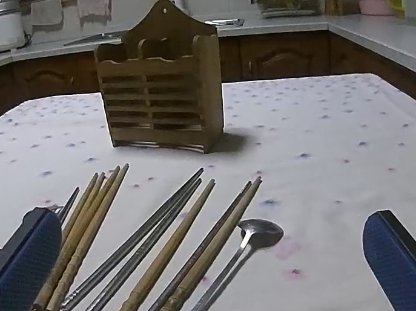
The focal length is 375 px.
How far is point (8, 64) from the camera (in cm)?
156.2
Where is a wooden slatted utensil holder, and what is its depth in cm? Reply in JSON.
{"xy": [161, 90], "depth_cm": 44.2}
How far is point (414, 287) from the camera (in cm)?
7.2
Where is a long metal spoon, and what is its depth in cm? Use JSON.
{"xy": [202, 301], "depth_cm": 21.1}
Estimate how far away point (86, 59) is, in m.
1.540
